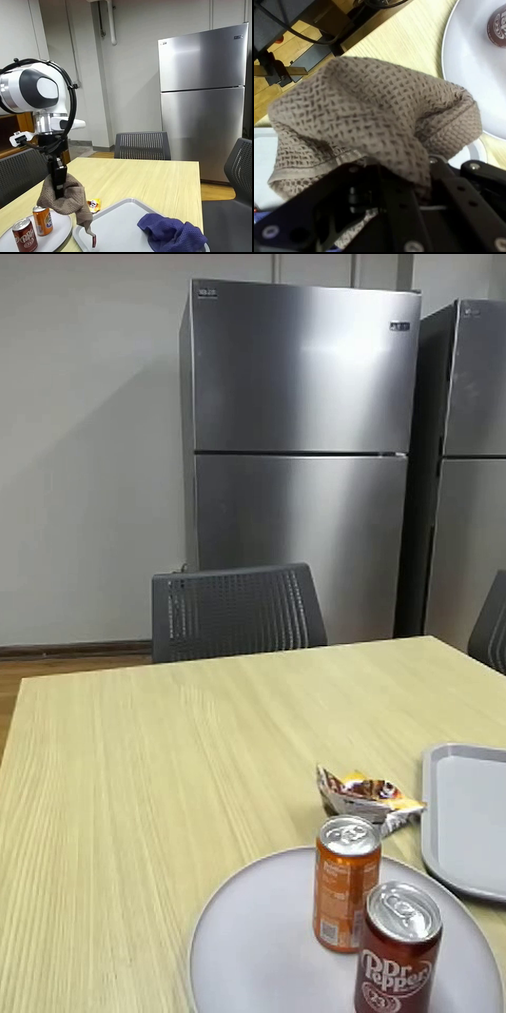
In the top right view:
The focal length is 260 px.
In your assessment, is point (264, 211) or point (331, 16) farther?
point (331, 16)

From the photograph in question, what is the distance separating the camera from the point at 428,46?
378mm

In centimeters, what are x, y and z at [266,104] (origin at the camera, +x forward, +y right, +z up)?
(116.5, -54.3, 10.1)

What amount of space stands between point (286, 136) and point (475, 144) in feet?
1.041

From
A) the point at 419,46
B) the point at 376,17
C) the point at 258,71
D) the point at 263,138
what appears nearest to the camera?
the point at 258,71

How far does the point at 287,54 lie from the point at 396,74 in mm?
1105

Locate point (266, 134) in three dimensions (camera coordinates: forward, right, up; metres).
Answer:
(0.406, -0.188, -0.014)

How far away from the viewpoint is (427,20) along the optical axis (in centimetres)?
37.0

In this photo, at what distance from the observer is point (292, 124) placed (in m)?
0.135

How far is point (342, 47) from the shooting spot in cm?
106.8

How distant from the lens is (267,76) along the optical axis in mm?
369

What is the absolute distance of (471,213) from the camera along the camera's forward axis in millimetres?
87

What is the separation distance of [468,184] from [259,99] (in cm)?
122.6

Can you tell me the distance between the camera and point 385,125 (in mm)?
122

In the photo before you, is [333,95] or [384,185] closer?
[384,185]

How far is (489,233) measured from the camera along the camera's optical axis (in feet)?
0.254

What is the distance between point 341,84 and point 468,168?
7.5 centimetres

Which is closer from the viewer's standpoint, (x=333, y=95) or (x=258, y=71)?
(x=333, y=95)

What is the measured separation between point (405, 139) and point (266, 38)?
0.916ft

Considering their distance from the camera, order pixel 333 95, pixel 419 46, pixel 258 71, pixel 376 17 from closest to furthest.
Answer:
pixel 333 95 < pixel 258 71 < pixel 419 46 < pixel 376 17

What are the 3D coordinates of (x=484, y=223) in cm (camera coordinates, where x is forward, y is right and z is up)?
(8.2, 3.1, -3.0)

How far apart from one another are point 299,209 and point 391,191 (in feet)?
0.114

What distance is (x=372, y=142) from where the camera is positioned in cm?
11.9
